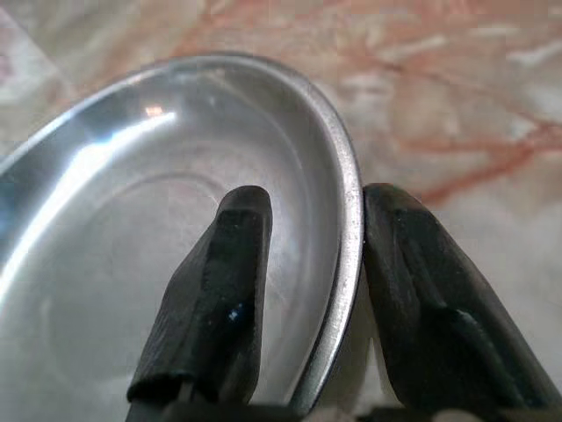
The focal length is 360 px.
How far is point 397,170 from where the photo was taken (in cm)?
13.5

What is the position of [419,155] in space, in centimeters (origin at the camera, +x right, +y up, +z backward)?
(5.3, 2.2, -13.6)

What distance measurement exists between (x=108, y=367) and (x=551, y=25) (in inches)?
8.95

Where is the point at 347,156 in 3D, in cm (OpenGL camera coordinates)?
(1.9, 1.6, -10.1)

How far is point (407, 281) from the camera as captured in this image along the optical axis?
0.07 m

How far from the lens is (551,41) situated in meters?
0.15

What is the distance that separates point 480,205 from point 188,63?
0.13 metres

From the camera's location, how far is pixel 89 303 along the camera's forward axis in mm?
149

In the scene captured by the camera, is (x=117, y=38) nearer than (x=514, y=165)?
No

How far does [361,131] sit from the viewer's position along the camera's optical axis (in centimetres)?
15.2

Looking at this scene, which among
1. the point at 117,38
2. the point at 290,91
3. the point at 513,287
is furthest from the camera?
the point at 117,38

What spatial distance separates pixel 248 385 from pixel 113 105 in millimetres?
163

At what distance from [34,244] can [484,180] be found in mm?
203

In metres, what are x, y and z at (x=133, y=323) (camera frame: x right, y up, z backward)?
(-0.057, -0.043, -0.136)

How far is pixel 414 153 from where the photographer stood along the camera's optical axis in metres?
0.14

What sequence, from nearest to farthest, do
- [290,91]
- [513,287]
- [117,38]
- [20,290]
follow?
[513,287] < [290,91] < [20,290] < [117,38]

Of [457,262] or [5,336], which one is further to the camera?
[5,336]

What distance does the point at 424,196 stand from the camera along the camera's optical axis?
124 mm

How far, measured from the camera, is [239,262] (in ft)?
0.22

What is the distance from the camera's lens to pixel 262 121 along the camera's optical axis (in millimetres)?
147

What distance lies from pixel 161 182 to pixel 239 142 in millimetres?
45

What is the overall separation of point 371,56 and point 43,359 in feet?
0.66
